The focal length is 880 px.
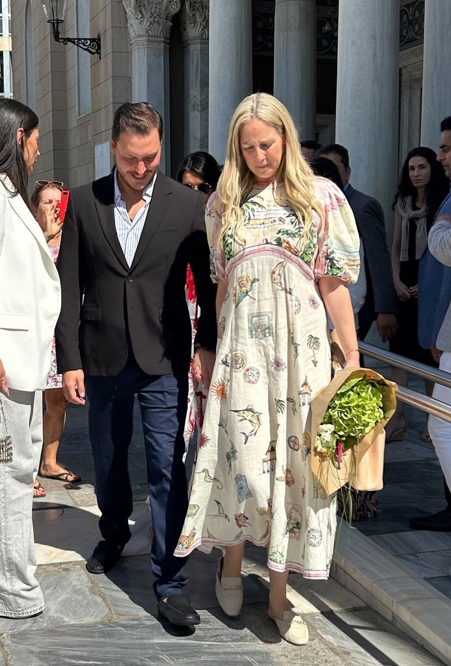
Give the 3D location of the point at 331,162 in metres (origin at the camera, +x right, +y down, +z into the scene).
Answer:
(0.60, -0.97, 5.02)

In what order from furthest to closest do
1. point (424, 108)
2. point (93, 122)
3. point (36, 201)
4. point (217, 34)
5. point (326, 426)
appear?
point (93, 122) → point (217, 34) → point (424, 108) → point (36, 201) → point (326, 426)

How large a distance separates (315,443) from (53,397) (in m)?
2.76

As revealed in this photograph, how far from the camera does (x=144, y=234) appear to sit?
3.40 meters

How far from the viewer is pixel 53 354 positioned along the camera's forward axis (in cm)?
532

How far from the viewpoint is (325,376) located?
320 cm

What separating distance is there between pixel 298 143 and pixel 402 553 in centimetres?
202

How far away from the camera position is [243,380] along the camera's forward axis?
3.16 metres

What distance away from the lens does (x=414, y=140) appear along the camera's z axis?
12.4 metres

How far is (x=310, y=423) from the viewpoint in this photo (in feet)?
10.3

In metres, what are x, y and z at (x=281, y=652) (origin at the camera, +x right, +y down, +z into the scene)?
(0.20, 1.14, 3.16)

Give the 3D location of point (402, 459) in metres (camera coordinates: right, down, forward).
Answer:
(1.14, 0.82, 5.70)

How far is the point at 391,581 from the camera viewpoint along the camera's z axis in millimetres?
3578

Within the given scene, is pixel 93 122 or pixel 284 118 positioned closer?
pixel 284 118

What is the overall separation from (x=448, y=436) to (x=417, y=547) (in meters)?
0.72

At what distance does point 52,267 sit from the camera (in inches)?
133

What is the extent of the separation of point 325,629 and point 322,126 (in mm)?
12592

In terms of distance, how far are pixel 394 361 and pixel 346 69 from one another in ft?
17.3

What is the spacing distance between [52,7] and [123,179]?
56.4 feet

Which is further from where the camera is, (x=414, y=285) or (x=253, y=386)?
(x=414, y=285)

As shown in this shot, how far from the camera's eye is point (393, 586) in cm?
353

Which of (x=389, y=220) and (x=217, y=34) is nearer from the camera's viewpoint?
(x=389, y=220)

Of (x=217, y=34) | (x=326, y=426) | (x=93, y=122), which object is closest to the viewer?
(x=326, y=426)
